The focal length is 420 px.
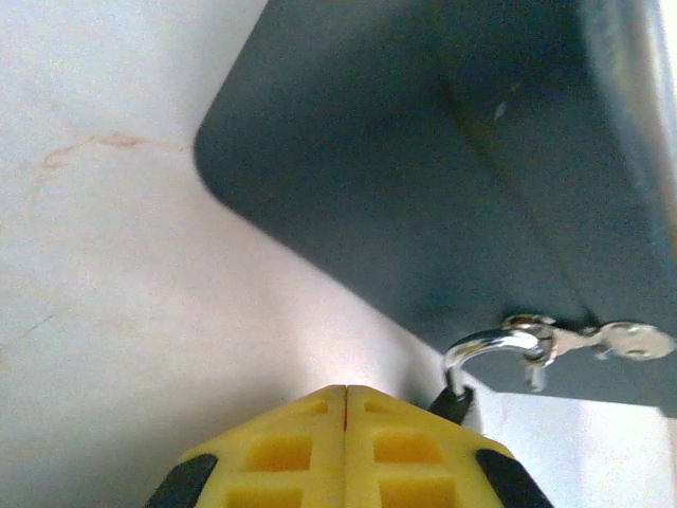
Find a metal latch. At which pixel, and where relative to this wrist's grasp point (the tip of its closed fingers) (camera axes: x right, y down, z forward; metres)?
(637, 341), offset (0.071, -0.013, 0.007)

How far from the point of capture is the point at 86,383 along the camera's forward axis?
0.070 meters

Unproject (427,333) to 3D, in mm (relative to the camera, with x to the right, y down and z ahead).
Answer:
(29, 27, 136)

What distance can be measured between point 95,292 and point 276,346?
0.042 m

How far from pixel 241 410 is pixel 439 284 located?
53mm

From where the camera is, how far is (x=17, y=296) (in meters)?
0.064

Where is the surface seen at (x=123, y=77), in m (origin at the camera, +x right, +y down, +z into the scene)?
(-0.043, -0.034, 0.081)

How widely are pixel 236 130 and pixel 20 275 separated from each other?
42 millimetres

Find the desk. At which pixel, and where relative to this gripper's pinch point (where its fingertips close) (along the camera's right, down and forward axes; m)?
[128, 297], offset (-0.041, -0.026, -0.017)

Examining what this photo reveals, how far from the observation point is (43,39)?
72mm

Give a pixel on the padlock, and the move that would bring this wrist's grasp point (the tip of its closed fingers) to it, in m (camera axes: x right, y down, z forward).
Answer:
[455,402], offset (0.032, 0.009, 0.028)

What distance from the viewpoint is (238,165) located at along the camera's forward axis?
8.0 cm

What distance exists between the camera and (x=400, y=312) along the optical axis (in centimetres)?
12.4

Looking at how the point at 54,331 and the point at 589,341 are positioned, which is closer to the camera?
the point at 54,331

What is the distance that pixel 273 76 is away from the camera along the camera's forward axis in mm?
68

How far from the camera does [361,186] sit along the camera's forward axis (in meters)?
0.073

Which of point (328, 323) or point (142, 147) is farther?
point (328, 323)

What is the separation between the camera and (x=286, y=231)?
9.6 centimetres

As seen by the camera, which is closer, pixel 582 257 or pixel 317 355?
pixel 582 257

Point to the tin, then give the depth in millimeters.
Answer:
(423, 180), 66 millimeters

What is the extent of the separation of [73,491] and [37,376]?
0.020 metres
